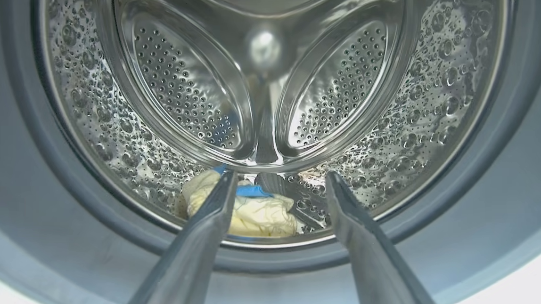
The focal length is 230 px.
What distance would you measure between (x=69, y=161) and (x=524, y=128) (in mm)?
300

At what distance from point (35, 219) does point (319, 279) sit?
20.4 centimetres

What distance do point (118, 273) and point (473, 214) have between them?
0.248m

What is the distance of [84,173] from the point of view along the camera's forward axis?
0.185 meters

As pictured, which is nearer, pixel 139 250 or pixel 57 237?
pixel 57 237

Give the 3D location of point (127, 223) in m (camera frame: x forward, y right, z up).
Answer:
(0.198, -0.124, -0.062)

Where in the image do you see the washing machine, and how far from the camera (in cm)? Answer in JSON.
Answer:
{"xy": [520, 168], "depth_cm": 11.8}

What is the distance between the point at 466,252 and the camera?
141 mm

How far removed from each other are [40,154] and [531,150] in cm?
29.8

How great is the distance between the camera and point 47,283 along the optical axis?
12.5 centimetres

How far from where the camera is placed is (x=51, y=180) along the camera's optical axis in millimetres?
157

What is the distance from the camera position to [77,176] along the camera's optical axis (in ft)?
0.587

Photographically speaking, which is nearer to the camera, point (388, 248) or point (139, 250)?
point (388, 248)

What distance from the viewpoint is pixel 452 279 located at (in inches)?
5.63

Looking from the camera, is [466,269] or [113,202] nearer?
[466,269]

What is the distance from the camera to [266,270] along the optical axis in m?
0.206

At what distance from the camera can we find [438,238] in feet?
0.511

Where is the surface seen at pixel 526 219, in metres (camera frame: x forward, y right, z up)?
(0.117, 0.146, -0.038)
